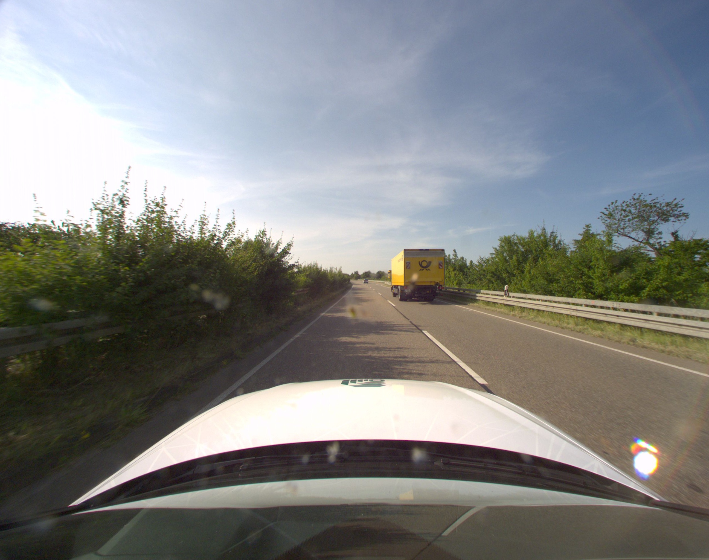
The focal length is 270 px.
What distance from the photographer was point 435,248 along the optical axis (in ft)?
50.7

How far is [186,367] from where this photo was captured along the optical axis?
413cm

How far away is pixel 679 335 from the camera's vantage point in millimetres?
5675

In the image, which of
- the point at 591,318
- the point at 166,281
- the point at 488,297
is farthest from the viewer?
the point at 488,297

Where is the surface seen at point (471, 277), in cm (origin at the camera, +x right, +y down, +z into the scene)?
(1203, -14, 2854)

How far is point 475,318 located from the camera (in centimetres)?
1034

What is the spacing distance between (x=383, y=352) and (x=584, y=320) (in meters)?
6.77

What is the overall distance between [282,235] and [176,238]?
558 centimetres

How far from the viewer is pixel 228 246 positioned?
623 centimetres

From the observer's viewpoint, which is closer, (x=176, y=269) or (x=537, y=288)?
(x=176, y=269)

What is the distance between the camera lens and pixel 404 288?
1767 centimetres

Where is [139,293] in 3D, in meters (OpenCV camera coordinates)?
(-3.55, 0.25, 4.27)

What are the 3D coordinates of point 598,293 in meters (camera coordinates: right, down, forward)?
(10.54, 0.67, 11.68)

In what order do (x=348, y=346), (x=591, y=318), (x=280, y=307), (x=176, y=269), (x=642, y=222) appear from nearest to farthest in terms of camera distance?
1. (x=176, y=269)
2. (x=348, y=346)
3. (x=591, y=318)
4. (x=280, y=307)
5. (x=642, y=222)

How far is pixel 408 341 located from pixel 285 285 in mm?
5763

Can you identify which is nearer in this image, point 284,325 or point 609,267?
point 284,325

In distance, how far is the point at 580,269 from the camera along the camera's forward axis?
42.1 feet

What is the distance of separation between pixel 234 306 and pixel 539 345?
23.7ft

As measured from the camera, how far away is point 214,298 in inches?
214

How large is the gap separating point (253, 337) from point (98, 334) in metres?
3.00

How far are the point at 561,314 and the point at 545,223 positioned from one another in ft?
42.1

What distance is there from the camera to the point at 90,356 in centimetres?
380

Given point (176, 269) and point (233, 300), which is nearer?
point (176, 269)
